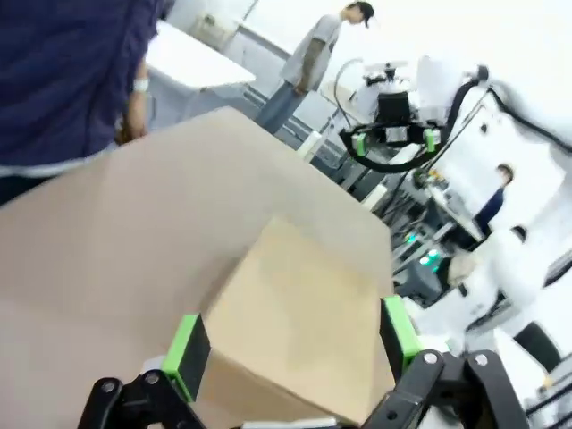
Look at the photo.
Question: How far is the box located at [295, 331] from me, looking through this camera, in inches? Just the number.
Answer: 12.3

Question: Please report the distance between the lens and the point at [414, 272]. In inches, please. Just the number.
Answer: 82.5

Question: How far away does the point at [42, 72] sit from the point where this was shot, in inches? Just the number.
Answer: 10.6

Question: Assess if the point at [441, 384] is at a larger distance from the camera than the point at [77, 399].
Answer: no

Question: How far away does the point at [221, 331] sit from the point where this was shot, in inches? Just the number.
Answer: 10.3

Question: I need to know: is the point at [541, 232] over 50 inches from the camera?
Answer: no

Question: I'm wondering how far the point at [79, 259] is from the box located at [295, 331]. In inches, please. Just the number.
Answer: 9.7

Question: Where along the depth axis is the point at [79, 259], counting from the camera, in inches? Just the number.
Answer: 11.9

